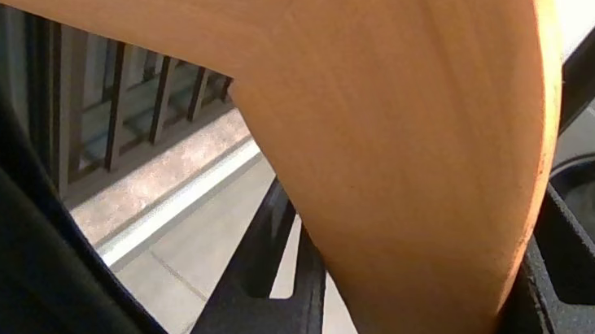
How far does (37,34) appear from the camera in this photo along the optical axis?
787 mm

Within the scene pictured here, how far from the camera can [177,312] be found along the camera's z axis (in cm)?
135.1

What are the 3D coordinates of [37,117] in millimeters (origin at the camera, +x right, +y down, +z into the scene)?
(-413, -80, 903)

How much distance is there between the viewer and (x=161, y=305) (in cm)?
135.6

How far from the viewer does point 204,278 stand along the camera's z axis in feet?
4.58

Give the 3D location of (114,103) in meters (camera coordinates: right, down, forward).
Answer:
(-0.334, -0.118, 1.024)

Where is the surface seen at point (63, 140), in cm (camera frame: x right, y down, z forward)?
(-39.5, -4.6, 95.6)

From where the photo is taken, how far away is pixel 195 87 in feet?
4.10

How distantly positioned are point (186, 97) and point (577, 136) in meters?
0.94

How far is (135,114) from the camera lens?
112.6 cm

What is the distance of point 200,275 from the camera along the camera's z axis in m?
1.40

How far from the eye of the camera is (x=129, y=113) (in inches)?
43.49

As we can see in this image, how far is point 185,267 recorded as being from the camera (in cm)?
139.3
